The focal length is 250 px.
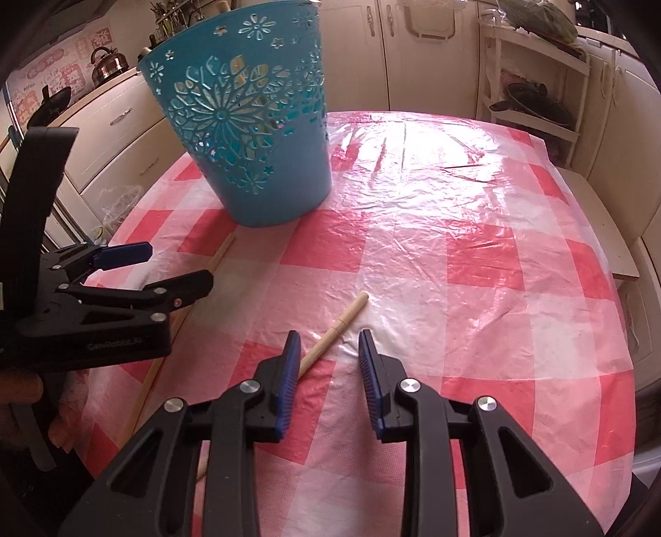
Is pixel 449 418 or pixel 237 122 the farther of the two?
pixel 237 122

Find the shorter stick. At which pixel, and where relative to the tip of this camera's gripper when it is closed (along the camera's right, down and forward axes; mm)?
[343,326], offset (6, -9, 8)

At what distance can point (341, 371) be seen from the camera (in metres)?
0.123

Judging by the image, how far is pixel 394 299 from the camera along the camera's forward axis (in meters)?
0.143

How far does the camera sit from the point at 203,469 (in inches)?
3.66

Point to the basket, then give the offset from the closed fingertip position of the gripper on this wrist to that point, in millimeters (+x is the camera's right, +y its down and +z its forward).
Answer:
[248,145], offset (-52, -117, 6)

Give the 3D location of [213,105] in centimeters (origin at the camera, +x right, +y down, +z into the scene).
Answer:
(-6.6, -9.6, 10.7)

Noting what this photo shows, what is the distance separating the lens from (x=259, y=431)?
6.5 cm

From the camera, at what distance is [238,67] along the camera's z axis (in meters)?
0.092

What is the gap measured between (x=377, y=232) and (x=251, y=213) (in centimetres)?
9.6

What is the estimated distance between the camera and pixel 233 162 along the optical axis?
0.144 m

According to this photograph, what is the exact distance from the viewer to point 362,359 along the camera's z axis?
0.358ft

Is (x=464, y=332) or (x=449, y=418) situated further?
(x=464, y=332)

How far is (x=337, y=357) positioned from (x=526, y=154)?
311mm

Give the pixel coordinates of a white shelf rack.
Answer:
(537, 83)

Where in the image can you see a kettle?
(108, 62)

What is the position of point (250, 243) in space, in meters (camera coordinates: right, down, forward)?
(-0.062, -0.025, 0.189)

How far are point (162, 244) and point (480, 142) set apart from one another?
36.3cm

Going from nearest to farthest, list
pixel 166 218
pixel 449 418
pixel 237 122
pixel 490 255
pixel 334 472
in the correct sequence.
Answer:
pixel 449 418
pixel 334 472
pixel 237 122
pixel 490 255
pixel 166 218

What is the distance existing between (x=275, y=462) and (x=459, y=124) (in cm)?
38.3

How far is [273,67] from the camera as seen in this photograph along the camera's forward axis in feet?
0.329
